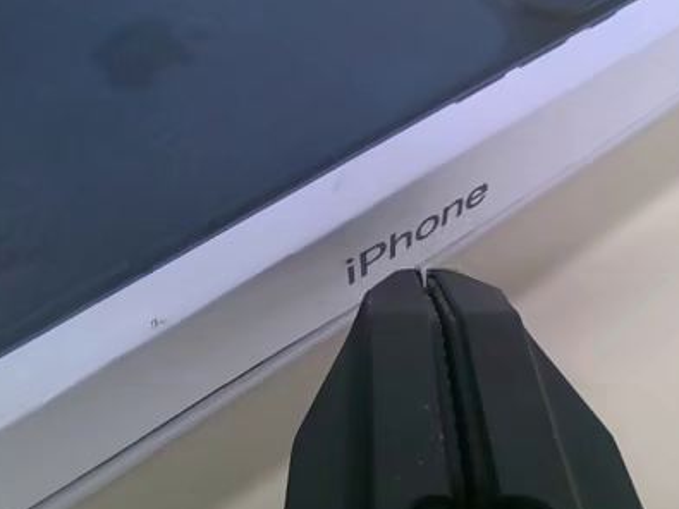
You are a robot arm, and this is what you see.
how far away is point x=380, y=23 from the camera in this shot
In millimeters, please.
about 114 mm

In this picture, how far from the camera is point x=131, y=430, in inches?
about 4.0 in

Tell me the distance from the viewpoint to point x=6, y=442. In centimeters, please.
about 8.6 cm

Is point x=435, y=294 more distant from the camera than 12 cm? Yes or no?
no

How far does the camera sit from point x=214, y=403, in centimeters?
about 11.9 cm

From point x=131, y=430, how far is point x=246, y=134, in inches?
about 1.9 in

